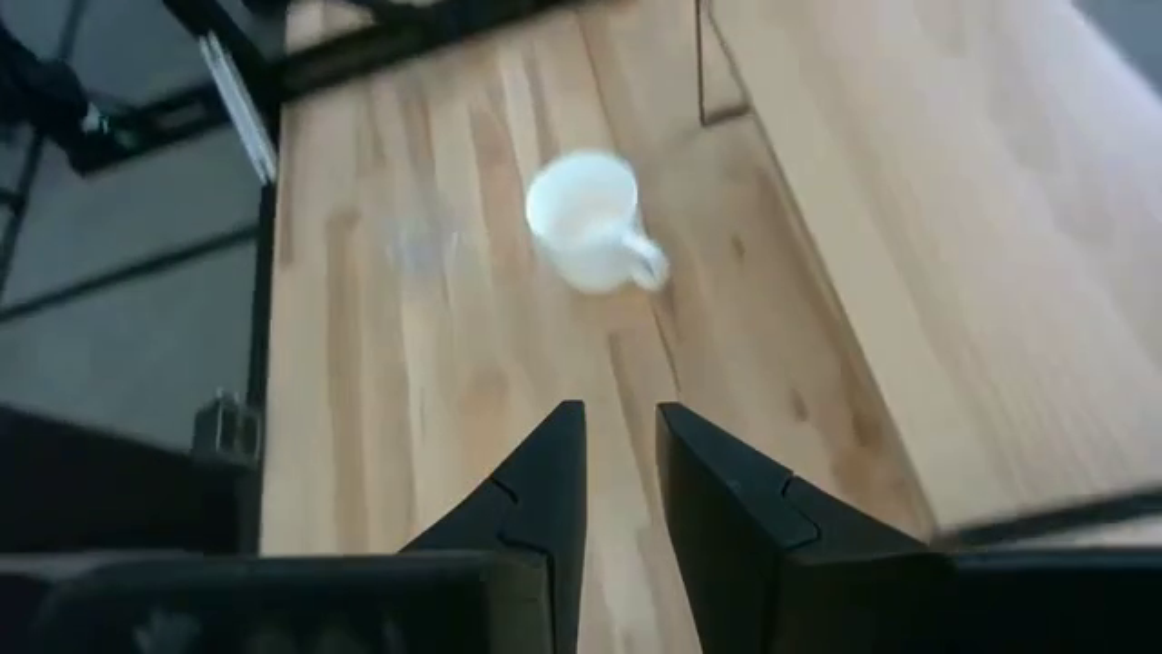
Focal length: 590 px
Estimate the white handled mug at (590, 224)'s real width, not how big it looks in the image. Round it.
3 inches
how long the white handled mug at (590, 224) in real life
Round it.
5 inches
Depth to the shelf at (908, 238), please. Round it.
12 inches
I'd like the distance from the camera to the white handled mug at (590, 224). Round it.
18 inches
